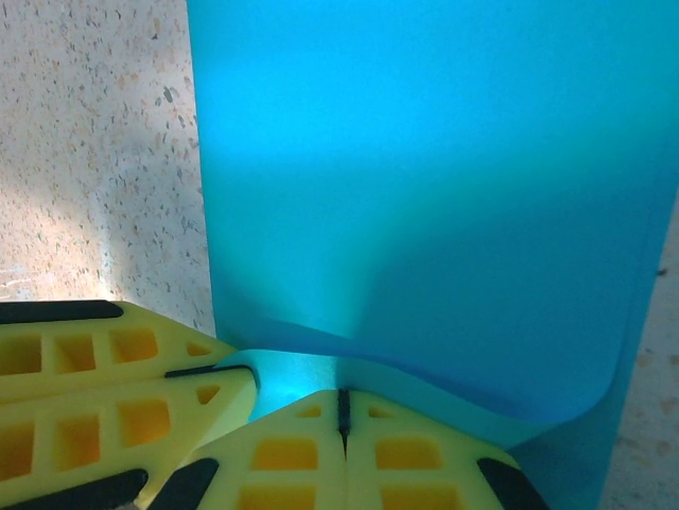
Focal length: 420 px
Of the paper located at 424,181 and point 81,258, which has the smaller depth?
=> the paper located at 424,181
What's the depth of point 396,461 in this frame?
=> 7.2 centimetres
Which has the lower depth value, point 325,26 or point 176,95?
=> point 325,26
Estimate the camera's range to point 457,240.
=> 7.0 centimetres
